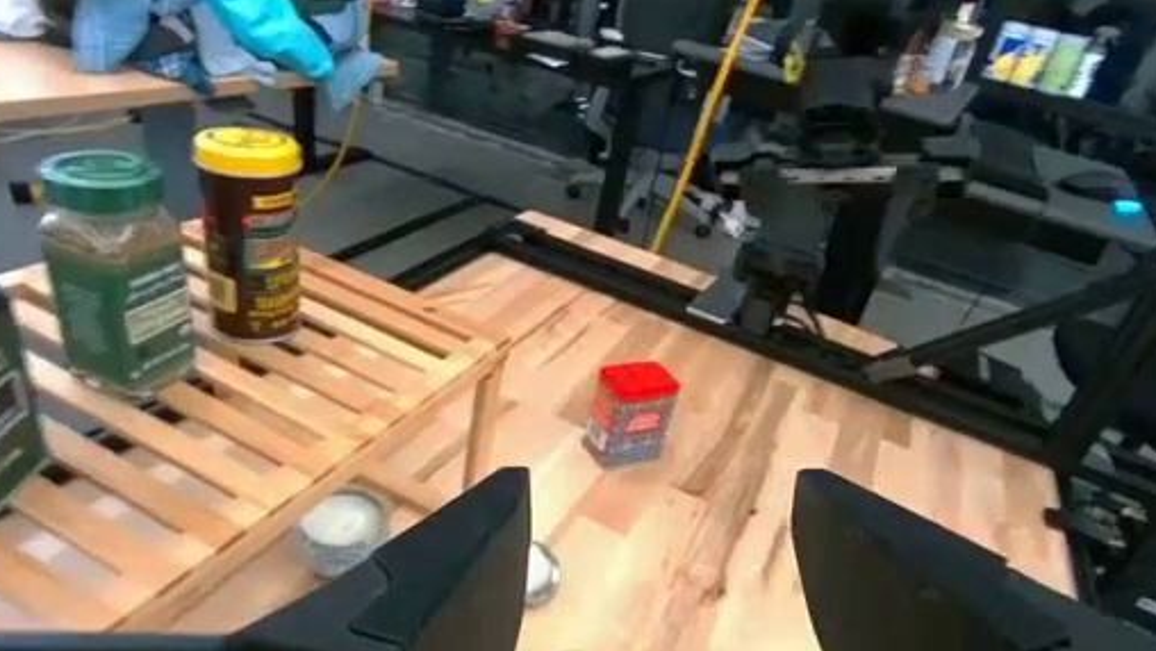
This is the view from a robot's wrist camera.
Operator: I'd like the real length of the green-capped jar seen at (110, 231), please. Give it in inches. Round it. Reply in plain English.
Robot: About 4 inches, I think.
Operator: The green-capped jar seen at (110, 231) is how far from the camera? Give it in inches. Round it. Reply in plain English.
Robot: Around 12 inches.
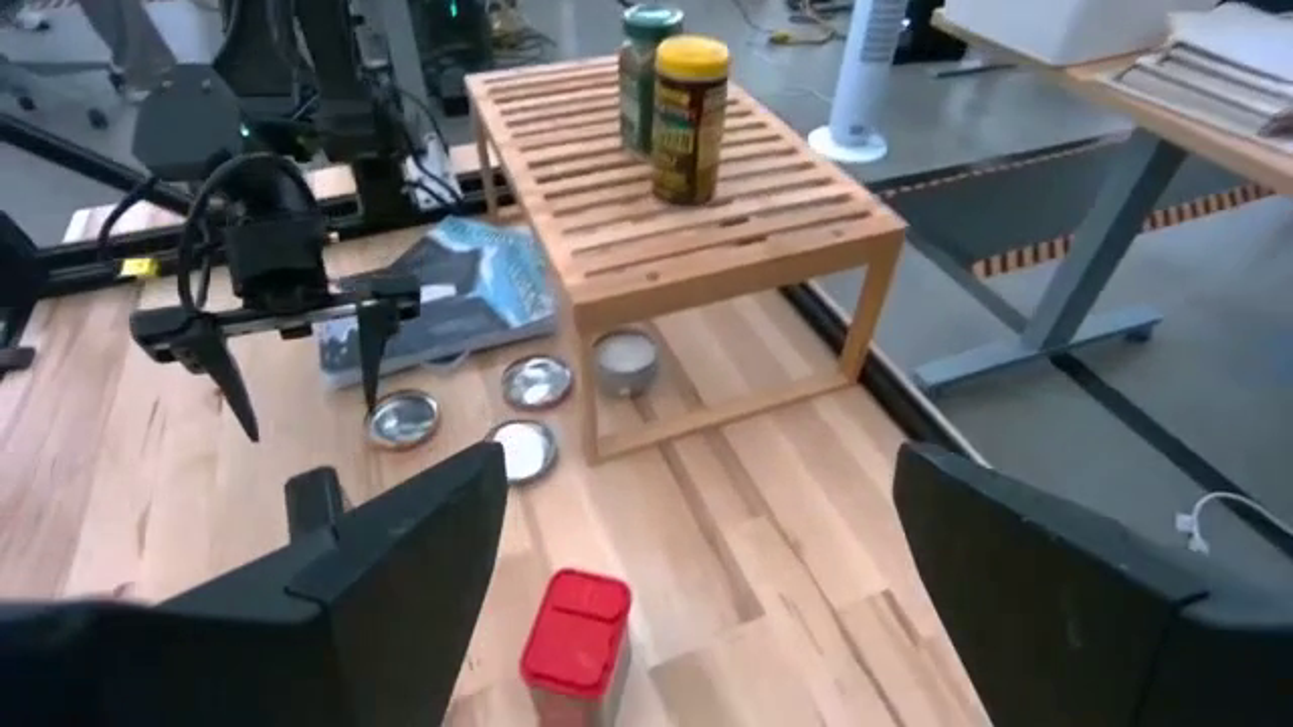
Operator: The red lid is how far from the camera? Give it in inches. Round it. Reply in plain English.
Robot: Around 14 inches.
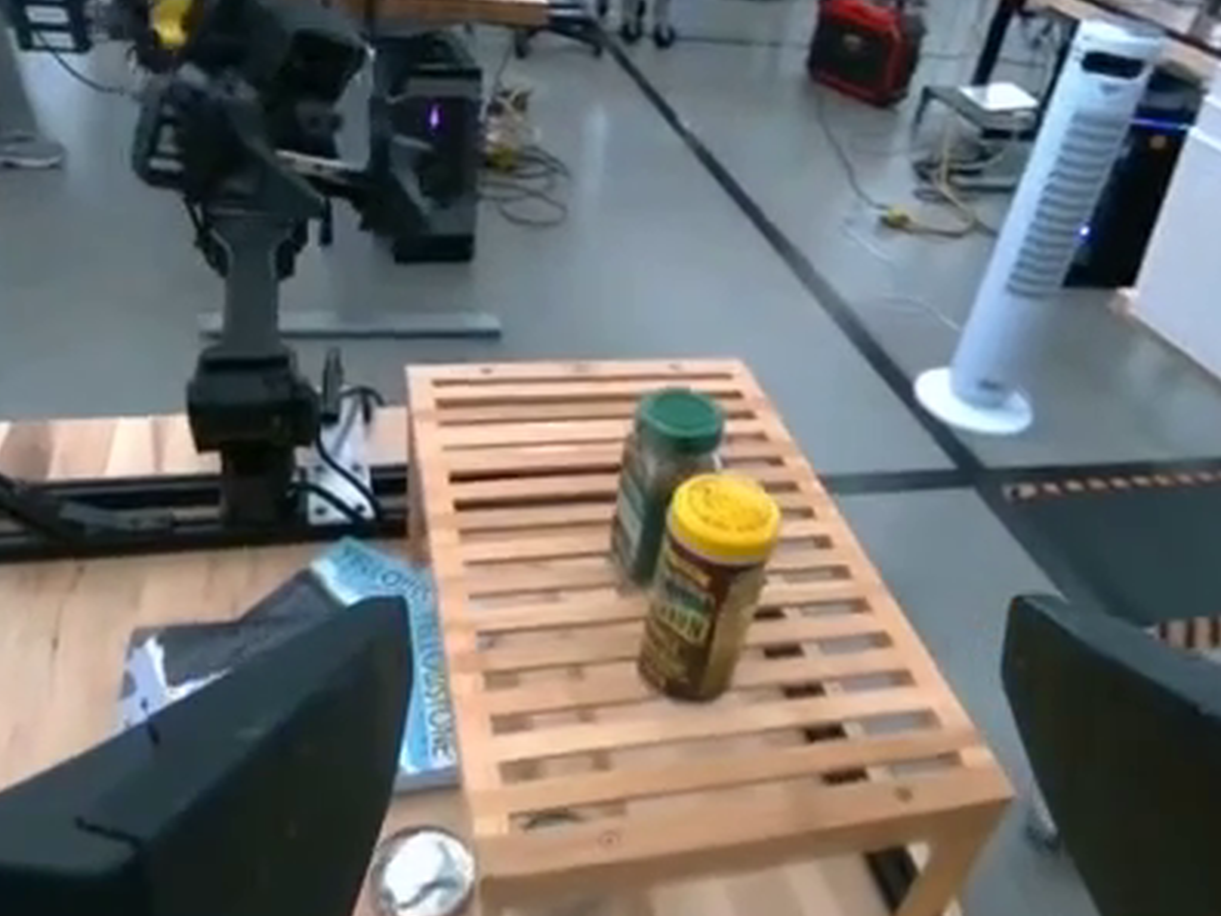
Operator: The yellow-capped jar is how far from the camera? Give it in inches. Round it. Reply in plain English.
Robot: Around 17 inches.
